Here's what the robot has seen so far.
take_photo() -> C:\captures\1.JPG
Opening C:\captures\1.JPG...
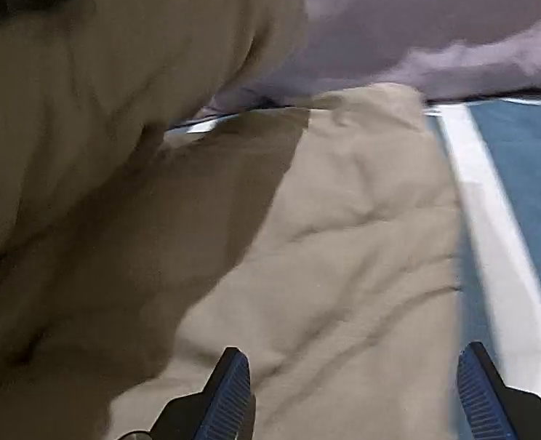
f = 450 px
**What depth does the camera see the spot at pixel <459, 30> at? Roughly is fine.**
36cm

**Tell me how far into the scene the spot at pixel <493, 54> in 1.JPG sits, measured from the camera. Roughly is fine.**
36cm

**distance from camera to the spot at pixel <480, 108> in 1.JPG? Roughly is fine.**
37cm

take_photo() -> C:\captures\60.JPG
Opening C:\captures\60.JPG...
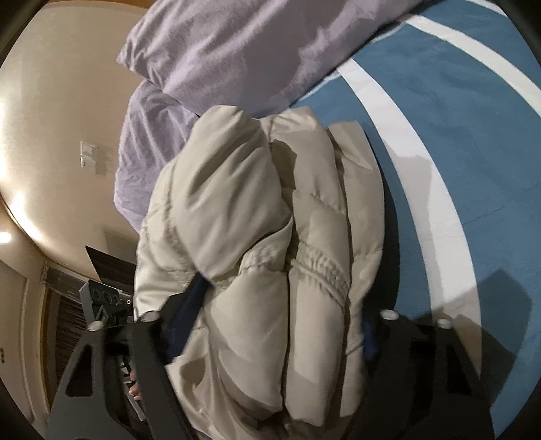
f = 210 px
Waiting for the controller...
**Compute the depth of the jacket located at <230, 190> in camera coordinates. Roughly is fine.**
9cm

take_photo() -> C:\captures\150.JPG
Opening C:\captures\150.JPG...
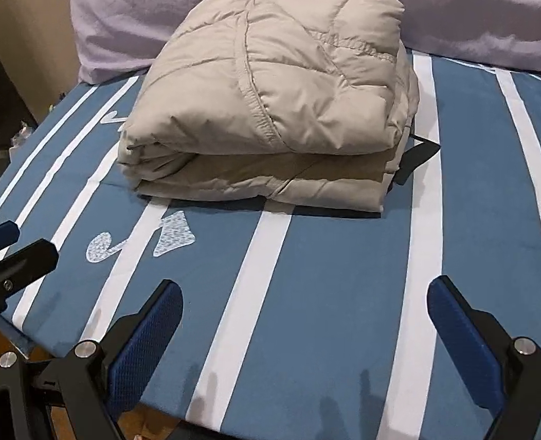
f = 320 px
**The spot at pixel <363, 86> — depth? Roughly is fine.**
24cm

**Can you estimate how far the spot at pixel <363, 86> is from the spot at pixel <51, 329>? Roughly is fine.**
38cm

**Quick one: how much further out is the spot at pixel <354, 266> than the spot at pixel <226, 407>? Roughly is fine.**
4cm

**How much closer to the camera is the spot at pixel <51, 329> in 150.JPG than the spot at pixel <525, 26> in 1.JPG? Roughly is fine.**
9cm

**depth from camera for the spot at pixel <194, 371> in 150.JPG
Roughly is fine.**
22cm

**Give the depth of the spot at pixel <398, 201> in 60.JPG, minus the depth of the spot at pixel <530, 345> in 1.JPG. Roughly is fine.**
-5cm

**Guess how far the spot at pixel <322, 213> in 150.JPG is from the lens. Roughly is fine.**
28cm

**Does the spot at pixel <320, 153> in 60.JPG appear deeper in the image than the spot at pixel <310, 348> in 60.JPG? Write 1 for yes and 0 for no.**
1

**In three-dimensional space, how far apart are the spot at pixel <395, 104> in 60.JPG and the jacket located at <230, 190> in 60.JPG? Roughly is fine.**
15cm

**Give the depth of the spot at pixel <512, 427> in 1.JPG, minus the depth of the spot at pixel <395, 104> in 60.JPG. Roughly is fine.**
-6cm

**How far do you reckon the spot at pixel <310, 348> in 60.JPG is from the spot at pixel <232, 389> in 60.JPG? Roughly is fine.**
4cm

